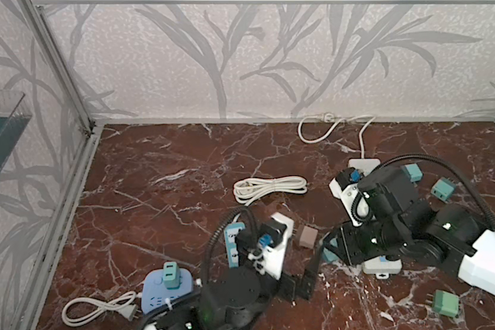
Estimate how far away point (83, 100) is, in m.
1.220
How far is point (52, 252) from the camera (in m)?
1.014
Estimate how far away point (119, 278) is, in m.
0.952
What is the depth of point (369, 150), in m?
1.187
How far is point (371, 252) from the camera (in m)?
0.671
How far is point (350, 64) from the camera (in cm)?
115.6
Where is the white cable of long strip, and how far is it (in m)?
(371, 118), 1.256 m
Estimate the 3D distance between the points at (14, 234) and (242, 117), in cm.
64.6
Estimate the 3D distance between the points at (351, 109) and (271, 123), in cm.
23.9
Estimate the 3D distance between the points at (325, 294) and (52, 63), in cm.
85.7
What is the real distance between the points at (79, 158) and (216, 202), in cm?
44.9
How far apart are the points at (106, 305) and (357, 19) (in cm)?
85.2
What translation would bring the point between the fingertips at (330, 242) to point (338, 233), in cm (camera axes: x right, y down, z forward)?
0.1, -3.2, -10.1
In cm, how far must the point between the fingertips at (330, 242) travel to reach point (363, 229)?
11.9
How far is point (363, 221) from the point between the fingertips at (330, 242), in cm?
12.1
